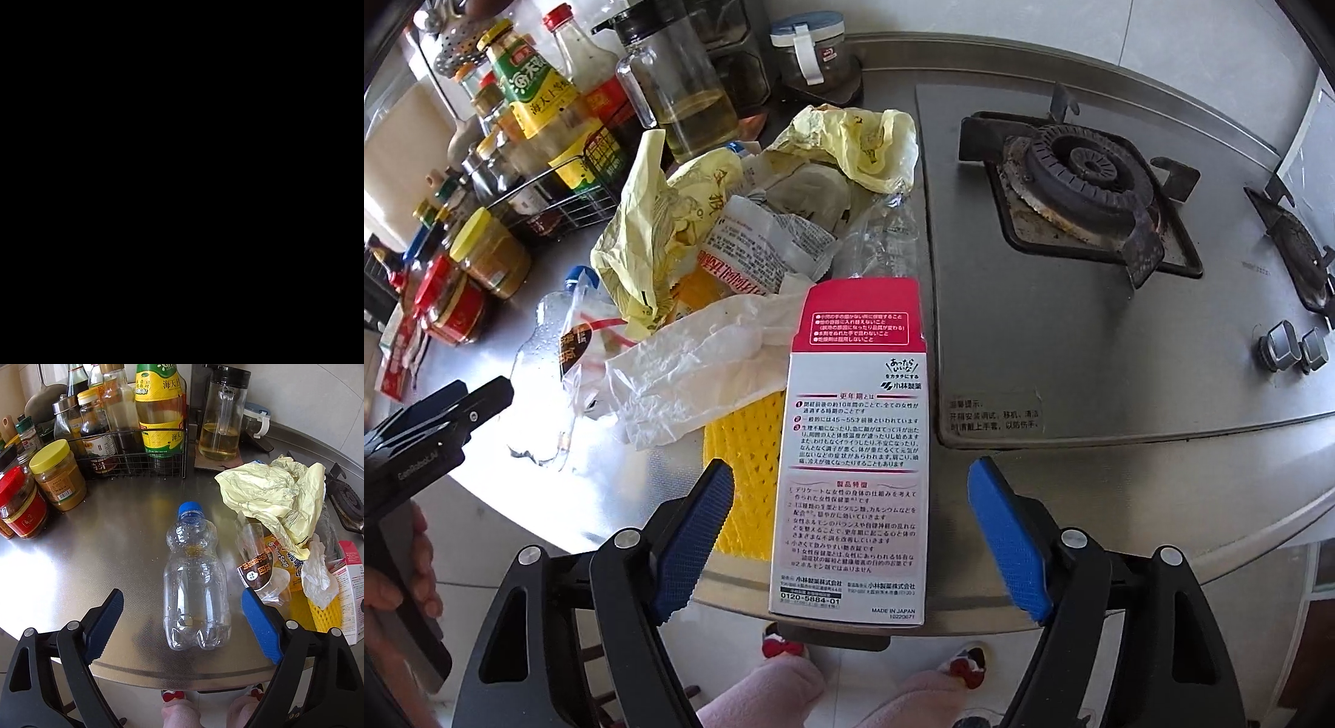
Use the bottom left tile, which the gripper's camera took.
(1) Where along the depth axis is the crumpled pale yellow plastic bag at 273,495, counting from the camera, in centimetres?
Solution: 18.0
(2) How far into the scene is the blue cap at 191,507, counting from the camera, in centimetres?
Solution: 19.7
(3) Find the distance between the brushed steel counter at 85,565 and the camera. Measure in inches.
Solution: 8.0
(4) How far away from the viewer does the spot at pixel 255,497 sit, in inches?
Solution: 7.9
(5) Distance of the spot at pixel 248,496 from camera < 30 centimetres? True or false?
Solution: true
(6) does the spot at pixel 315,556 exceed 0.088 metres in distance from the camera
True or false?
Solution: true
